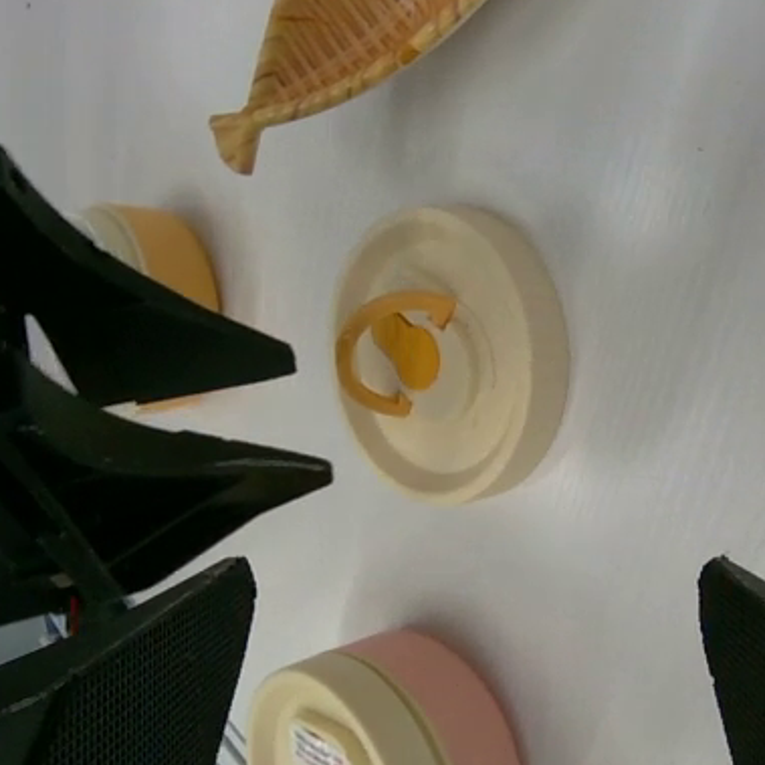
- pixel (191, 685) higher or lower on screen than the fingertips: Lower.
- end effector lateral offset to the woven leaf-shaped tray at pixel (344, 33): 0.05 meters to the left.
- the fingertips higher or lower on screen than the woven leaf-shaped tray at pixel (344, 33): Lower.
